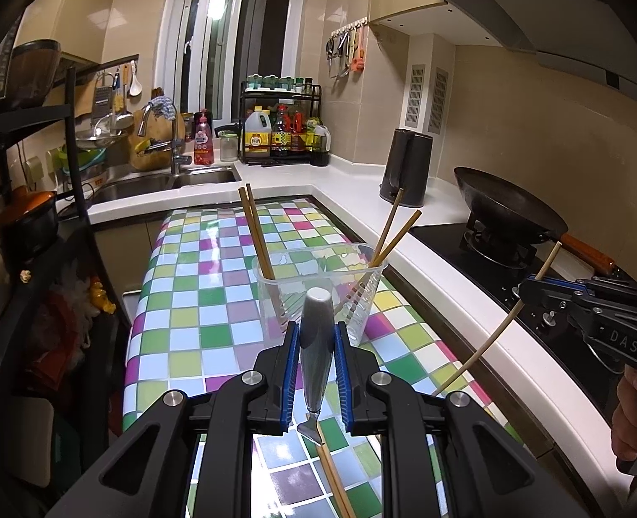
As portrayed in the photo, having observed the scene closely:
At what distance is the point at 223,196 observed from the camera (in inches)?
30.94

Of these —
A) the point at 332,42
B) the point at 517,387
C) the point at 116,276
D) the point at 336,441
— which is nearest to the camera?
the point at 336,441

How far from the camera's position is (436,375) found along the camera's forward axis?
12.88 inches

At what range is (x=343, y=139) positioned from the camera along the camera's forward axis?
3.491 ft

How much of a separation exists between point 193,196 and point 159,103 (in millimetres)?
507

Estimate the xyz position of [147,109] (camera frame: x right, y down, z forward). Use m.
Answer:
(-0.689, -0.609, 0.742)

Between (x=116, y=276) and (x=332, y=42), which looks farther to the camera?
(x=332, y=42)

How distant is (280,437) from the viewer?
246mm

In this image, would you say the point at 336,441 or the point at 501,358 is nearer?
the point at 336,441

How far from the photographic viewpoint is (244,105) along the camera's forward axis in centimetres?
106.0

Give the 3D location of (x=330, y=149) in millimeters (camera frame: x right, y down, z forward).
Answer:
(59, -539, 1189)

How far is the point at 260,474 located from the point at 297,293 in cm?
21.3

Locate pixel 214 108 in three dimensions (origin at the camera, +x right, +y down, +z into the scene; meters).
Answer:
(-0.570, -0.830, 1.159)

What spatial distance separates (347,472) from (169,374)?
261 mm

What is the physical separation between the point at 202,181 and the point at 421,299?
1048mm

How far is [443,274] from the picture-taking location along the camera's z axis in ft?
1.546

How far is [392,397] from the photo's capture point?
0.069 meters

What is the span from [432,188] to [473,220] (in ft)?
1.579

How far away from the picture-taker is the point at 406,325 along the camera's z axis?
0.413m

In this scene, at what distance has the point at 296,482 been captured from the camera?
198 mm

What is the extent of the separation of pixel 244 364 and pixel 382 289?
29.4 centimetres

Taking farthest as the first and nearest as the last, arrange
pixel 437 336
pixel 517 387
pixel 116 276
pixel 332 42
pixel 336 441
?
pixel 332 42 > pixel 116 276 > pixel 437 336 > pixel 517 387 > pixel 336 441

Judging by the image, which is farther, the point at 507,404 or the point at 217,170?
the point at 217,170
